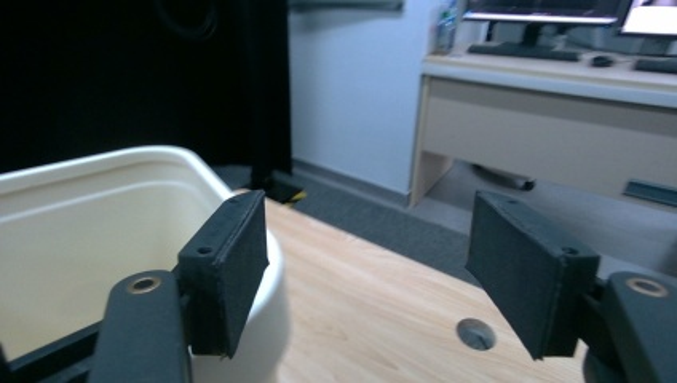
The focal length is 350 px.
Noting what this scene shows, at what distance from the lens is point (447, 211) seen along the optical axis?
175.1 cm

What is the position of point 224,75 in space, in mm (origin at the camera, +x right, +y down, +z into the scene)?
(-529, -548, 1624)

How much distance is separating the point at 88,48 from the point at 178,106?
38.7 cm

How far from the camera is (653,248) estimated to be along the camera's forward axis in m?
1.489

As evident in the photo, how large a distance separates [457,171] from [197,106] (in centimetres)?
149.7

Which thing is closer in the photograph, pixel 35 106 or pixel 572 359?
pixel 572 359

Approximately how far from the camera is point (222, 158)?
5.957ft

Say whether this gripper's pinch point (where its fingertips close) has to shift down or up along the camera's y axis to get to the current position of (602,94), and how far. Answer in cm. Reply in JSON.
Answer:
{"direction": "up", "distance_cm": 32.8}

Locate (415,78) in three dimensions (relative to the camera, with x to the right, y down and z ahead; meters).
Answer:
(0.336, -0.481, 1.468)

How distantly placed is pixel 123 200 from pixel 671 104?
143.3 cm

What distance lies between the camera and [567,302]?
69 mm

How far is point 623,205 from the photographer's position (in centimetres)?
176.1

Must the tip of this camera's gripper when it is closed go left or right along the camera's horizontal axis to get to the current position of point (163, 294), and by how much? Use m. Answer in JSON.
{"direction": "left", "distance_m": 0.040}

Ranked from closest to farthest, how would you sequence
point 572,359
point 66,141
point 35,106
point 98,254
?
point 98,254, point 572,359, point 35,106, point 66,141

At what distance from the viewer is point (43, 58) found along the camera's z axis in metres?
1.076

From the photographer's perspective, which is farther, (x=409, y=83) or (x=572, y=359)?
(x=409, y=83)

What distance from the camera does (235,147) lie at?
184.3 cm

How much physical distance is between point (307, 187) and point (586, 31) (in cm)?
147.6

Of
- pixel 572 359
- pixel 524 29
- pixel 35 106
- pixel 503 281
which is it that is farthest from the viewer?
pixel 524 29

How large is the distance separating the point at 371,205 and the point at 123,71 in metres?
1.221

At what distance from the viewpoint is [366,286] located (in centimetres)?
52.7

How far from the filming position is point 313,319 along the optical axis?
0.473m

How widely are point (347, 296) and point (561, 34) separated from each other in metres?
1.852

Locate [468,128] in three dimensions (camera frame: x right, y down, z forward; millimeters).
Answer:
(557, -270, 1461)

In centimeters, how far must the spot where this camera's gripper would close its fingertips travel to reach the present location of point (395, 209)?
168.0

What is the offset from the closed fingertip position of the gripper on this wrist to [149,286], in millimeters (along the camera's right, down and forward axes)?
(-45, 10, -47)

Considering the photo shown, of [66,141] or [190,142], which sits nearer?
[66,141]
